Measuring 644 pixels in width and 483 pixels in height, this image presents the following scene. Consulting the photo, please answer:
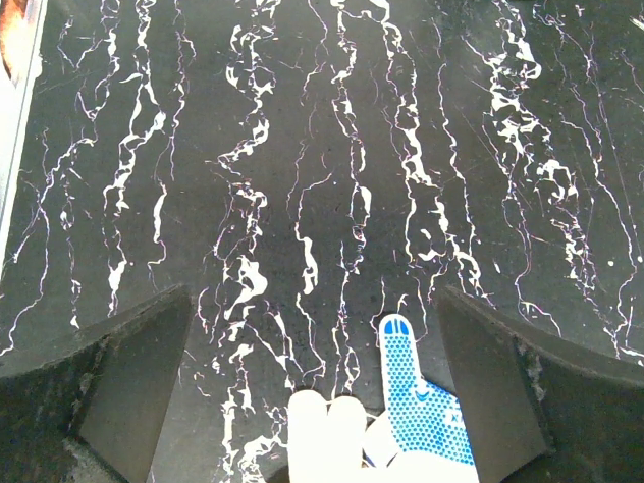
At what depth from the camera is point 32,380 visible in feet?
0.217

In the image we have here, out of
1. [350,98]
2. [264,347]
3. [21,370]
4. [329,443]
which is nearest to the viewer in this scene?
[21,370]

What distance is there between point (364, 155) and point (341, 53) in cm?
12.2

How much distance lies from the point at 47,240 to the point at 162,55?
0.227 meters

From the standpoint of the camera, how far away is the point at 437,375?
1.102ft

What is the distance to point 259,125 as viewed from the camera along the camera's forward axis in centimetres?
40.3

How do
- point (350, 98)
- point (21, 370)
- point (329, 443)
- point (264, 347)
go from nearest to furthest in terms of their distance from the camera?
1. point (21, 370)
2. point (329, 443)
3. point (264, 347)
4. point (350, 98)

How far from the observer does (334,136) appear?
0.399m

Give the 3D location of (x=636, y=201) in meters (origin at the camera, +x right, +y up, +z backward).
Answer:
(0.294, 0.038, -0.375)

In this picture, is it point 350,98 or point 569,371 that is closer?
point 569,371

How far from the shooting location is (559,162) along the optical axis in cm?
38.7

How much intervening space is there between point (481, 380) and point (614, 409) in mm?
51

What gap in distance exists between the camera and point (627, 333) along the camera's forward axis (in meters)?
0.343

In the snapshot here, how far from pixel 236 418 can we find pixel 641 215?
0.407 metres

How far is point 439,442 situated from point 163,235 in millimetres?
296

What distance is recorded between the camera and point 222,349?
1.128 ft

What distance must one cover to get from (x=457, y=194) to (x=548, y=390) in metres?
0.322

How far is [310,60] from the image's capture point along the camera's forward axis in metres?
0.424

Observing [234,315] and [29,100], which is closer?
[234,315]

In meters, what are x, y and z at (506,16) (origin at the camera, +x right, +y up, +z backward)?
(0.201, 0.245, -0.436)

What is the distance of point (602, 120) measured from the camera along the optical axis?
1.309 feet

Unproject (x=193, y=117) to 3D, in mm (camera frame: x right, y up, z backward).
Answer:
(-132, 127, -407)
